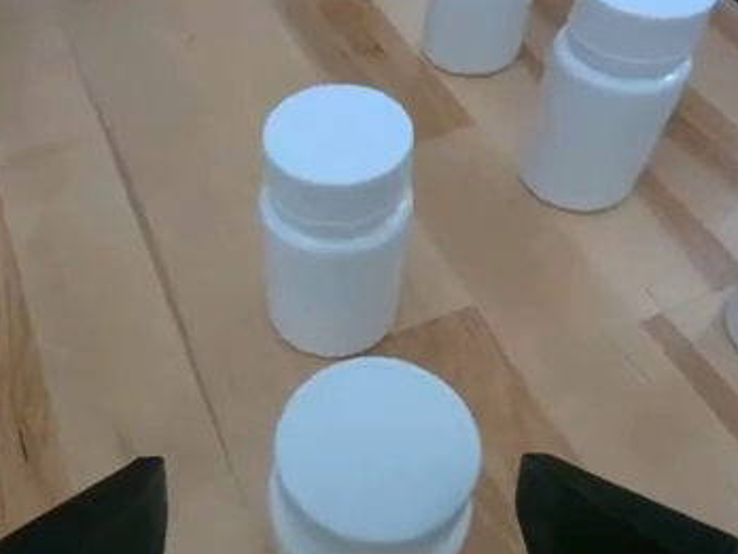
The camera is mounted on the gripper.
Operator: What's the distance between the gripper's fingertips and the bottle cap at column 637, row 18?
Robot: about 15.5 centimeters
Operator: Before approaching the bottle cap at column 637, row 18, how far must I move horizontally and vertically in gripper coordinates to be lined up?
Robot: 8.2 centimeters to the right, 8.1 centimeters up
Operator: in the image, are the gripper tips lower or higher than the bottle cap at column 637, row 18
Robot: lower
